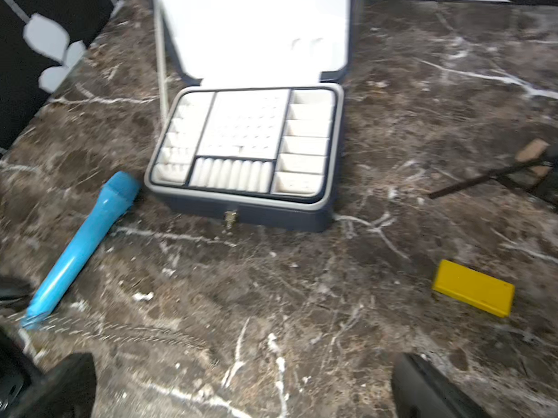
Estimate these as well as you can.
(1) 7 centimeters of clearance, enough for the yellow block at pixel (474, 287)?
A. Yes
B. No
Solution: A. Yes
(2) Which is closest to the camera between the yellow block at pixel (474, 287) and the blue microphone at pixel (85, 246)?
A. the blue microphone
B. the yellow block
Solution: B. the yellow block
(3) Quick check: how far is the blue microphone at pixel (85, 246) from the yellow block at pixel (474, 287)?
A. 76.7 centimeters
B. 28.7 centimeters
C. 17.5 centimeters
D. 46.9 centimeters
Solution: D. 46.9 centimeters
